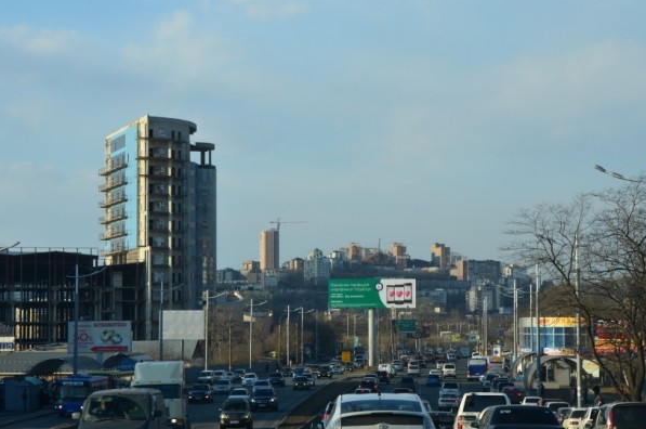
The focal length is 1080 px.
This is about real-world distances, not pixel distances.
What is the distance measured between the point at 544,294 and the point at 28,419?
3266cm

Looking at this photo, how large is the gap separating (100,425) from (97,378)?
4447cm

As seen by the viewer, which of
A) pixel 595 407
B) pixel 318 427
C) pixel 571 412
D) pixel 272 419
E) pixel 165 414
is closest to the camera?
pixel 318 427

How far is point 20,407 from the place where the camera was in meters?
77.9

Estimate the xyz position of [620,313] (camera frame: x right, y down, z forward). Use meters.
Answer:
(15.00, 4.99, 54.00)

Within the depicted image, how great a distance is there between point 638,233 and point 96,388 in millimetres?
36200

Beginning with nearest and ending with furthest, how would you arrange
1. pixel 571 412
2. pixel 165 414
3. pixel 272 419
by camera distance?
pixel 165 414 → pixel 571 412 → pixel 272 419

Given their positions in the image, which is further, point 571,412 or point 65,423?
point 65,423

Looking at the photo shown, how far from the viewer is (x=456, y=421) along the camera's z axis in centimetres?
3272

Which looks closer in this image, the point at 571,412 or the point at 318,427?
the point at 318,427

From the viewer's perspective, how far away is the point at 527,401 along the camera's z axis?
57.9m

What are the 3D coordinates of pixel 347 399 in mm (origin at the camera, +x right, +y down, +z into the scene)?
(406, 3013, 17578)

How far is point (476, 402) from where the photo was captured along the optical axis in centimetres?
3365

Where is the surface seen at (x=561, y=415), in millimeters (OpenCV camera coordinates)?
(11486, 9686, 51681)

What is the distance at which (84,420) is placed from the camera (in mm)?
26164

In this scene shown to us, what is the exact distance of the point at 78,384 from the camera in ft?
219

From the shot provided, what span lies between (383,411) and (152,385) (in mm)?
31060

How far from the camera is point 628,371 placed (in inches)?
2177

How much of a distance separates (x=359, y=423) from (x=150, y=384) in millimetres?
31465

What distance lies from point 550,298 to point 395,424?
41321 mm

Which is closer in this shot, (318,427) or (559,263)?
(318,427)

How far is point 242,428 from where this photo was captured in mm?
52440

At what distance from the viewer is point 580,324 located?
6252 centimetres
